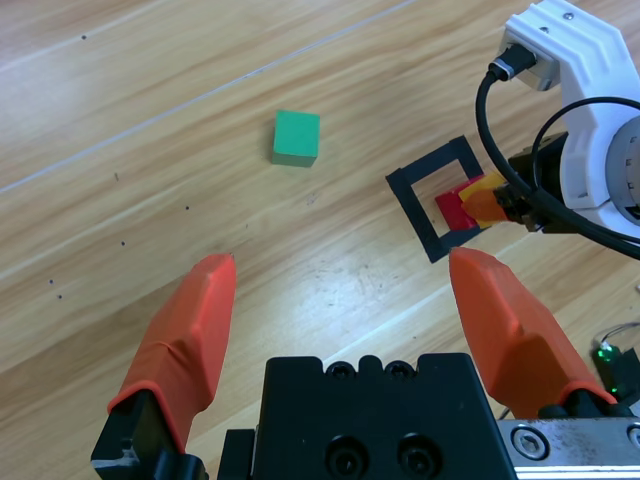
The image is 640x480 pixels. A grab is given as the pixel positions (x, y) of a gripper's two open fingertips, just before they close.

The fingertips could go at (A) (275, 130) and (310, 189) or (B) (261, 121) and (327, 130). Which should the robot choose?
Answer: B

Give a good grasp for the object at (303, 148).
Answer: [[261, 140], [324, 147]]

